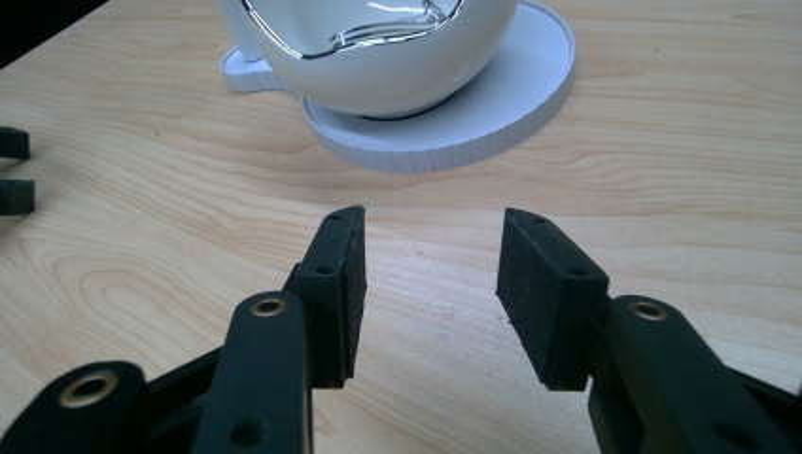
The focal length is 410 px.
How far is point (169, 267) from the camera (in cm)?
21.5
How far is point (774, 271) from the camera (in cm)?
14.7
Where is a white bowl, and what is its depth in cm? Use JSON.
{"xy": [377, 57], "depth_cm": 17.0}
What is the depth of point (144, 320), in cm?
19.7
